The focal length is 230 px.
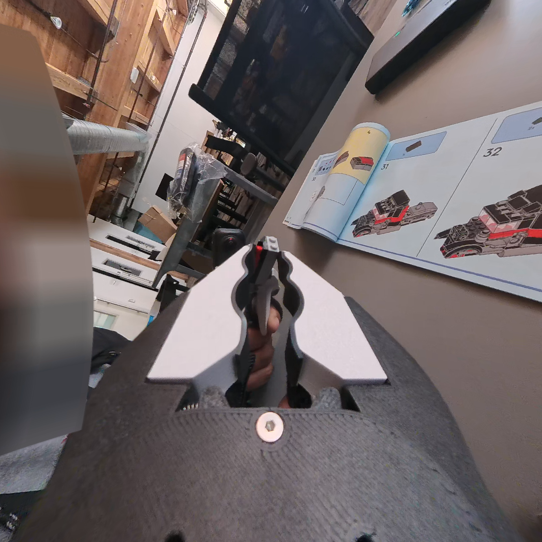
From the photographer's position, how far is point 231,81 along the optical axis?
682mm

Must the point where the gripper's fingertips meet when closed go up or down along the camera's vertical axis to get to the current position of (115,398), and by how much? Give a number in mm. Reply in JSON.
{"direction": "down", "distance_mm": 48}

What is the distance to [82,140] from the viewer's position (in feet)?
10.528

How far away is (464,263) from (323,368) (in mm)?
143

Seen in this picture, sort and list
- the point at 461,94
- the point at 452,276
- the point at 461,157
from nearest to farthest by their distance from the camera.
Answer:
the point at 452,276
the point at 461,157
the point at 461,94

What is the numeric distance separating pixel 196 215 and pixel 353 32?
1261 mm

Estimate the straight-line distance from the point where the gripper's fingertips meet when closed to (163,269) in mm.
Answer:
1873

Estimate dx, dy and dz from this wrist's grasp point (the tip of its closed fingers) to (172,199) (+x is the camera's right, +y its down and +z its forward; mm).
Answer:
(-658, -464, 1367)

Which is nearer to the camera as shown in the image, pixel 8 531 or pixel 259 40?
pixel 8 531

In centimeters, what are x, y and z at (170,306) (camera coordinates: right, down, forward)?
(-3.9, 1.4, 8.7)

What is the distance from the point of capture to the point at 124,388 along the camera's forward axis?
2.39 inches

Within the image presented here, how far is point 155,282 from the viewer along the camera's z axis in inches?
73.39

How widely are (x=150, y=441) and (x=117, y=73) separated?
6.427 metres

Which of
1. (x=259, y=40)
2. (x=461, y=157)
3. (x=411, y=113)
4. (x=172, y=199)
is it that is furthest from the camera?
(x=172, y=199)

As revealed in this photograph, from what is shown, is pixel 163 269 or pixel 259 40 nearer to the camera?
pixel 259 40

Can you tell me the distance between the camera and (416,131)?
0.229 metres

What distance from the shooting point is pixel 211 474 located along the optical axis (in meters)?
0.043

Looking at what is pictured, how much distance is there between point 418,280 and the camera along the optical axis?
0.565ft

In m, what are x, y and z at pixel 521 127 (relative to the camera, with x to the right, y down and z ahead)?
(0.167, -0.096, 0.152)

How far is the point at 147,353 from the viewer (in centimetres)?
7.0

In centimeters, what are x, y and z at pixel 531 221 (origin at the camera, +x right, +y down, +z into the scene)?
(14.8, -2.8, 12.9)

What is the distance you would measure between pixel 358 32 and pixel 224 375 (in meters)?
1.412

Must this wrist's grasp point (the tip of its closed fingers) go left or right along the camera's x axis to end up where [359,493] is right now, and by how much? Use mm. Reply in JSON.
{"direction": "right", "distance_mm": 18}

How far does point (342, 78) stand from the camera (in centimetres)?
80.6

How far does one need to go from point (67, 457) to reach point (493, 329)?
0.608 ft

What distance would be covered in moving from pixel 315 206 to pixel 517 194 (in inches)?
6.51

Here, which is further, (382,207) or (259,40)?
(259,40)
